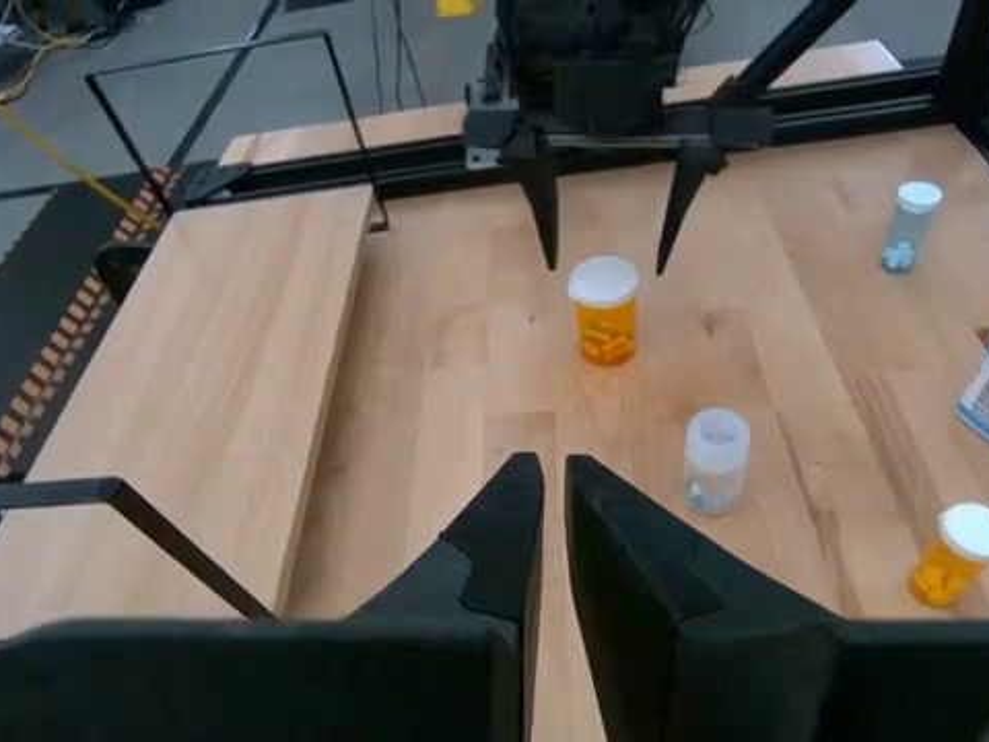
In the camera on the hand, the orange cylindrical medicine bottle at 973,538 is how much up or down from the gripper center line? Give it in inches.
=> down: 4.3 in
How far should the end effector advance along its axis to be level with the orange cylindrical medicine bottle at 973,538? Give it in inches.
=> 6.0 in
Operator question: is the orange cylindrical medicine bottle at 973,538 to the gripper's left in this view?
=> no
